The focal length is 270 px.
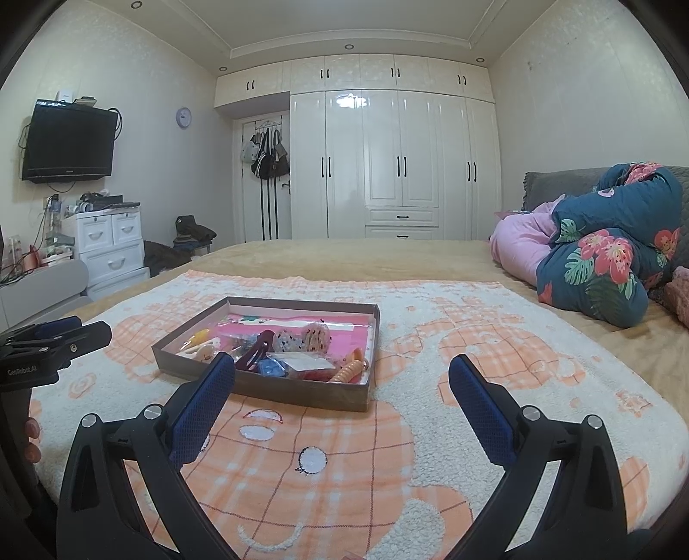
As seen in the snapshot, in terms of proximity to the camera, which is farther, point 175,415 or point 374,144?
point 374,144

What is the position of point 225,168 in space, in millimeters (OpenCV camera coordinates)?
(-1536, -1519, 3020)

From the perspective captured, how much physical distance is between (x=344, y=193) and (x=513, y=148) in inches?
75.40

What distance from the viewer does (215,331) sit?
1.410 feet

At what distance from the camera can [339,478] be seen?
169mm

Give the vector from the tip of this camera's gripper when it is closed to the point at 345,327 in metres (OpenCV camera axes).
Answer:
(0.004, 0.040, 0.324)

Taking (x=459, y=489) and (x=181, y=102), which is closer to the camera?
(x=459, y=489)

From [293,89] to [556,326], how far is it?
3.164 m

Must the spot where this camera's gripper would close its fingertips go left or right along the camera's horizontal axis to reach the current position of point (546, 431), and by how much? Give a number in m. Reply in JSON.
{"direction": "right", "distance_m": 0.056}

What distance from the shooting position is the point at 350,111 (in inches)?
95.37

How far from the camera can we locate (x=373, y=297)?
572 mm

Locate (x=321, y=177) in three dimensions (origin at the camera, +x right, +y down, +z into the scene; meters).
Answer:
(-0.225, -1.122, 2.657)

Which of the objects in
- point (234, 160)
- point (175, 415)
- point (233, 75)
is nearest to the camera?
point (175, 415)

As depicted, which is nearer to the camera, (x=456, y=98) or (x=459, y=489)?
(x=459, y=489)

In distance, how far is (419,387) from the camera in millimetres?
285

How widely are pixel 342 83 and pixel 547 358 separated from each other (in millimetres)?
3088

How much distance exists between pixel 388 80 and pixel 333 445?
10.472 feet

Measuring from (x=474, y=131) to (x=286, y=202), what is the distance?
2.470 metres

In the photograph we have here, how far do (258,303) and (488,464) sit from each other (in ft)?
1.505

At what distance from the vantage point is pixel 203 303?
565 mm

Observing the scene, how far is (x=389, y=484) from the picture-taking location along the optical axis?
0.522 ft

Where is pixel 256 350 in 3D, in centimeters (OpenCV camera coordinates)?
(-11.5, 8.9, 33.2)

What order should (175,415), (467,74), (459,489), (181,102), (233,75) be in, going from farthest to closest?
(233,75)
(467,74)
(181,102)
(459,489)
(175,415)

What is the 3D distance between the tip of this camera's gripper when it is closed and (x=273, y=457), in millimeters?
146

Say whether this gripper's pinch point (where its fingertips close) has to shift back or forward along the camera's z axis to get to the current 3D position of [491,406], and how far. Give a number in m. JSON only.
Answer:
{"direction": "back", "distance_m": 0.062}

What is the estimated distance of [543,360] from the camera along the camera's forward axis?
0.296 m

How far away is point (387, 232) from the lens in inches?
108.04
